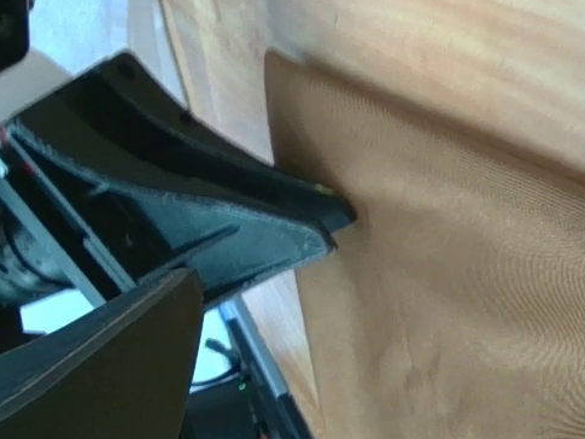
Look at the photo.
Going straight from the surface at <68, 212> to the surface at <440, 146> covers 0.162 meters.
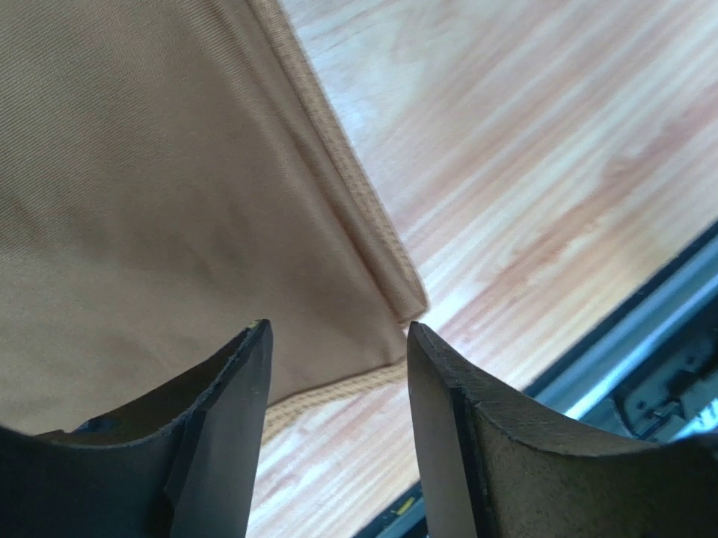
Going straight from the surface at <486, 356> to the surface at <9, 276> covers 0.194 meters.
